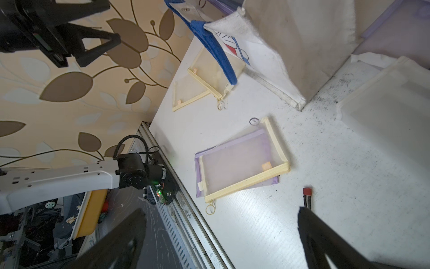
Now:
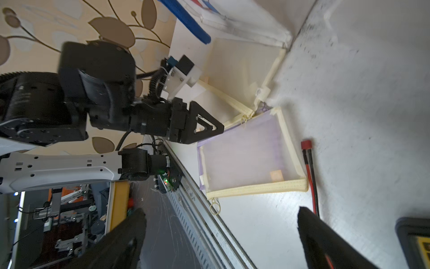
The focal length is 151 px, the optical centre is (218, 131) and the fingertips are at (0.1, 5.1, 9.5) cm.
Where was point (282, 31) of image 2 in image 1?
[299, 96]
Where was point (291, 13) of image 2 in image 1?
[308, 85]
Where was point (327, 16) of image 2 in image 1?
[339, 105]
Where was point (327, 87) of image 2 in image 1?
[328, 151]
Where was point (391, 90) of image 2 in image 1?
[373, 167]
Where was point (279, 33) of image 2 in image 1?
[295, 95]
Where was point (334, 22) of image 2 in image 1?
[343, 110]
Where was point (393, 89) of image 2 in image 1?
[374, 167]
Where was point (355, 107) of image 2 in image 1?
[347, 172]
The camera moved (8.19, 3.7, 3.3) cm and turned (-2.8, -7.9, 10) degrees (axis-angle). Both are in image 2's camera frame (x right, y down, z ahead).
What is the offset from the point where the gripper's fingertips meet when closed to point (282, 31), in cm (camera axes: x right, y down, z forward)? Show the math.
In image 1: (299, 96)
Lens distortion: small
With the camera's turn undone = (299, 96) rotated by (2.8, 7.9, -10) degrees = (321, 68)
Shift in x = 321 - 282 = 39 px
Pixels from centre = 321 - 218 = 103 px
Depth = (focal length * move right - pixels from centre * move ahead) / shift = (151 * 8.19 - 103 * 3.3) / 39 = (1236.69 - 339.9) / 39 = 896.79 / 39 = 23.0 cm
Right of the camera: about 9.8 cm
Down from the camera: about -14.2 cm
Offset = (right, down, depth) - fingertips = (9.8, -14.2, 23.0) - (0.1, 5.1, 9.5) = (9.7, -19.3, 13.5) cm
Between the fingers? no
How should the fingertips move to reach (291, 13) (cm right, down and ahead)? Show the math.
In image 1: (308, 85)
Lens distortion: small, but non-square pixels can throw off triangulation
Depth by eye: about 21.5 cm
Right of the camera: about 10.5 cm
Down from the camera: about -15.8 cm
Offset = (right, down, depth) - fingertips = (10.5, -15.8, 21.5) - (0.1, 5.1, 9.5) = (10.4, -20.9, 12.0) cm
Between the fingers? no
